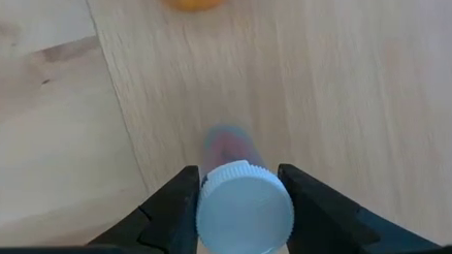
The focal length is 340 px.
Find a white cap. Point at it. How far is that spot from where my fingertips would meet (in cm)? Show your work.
Where the fingertips would meet: at (237, 182), depth ≈ 11.0 cm
White cap: at (246, 217), depth ≈ 8.4 cm
Ahead = object depth - fingertip depth = 8.4 - 11.0 = -2.6 cm
Right of the fingertips ≈ 0.0 cm
Down from the fingertips ≈ 0.5 cm
Total distance = √(ahead² + right² + down²) = √((-2.6)² + 0.0² + 0.5²) = 2.6 cm
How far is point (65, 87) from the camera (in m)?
0.184
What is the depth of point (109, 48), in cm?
14.0
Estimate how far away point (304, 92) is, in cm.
14.9
